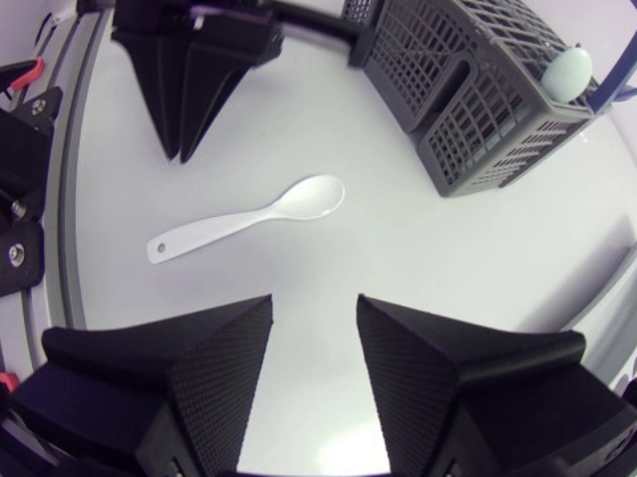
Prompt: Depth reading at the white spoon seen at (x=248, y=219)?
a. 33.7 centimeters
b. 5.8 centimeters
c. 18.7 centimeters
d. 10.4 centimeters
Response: c. 18.7 centimeters

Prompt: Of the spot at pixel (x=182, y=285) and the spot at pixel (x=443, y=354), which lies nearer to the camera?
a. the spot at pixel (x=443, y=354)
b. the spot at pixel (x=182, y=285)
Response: a. the spot at pixel (x=443, y=354)

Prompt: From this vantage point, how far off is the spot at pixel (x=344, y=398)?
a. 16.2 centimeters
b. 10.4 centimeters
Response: a. 16.2 centimeters

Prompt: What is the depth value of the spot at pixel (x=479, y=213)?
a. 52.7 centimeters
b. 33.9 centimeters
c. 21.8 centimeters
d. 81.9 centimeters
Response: c. 21.8 centimeters

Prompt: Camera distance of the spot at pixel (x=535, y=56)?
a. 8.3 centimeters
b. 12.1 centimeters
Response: b. 12.1 centimeters

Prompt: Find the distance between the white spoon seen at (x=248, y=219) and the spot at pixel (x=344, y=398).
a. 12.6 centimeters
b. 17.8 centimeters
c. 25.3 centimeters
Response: a. 12.6 centimeters

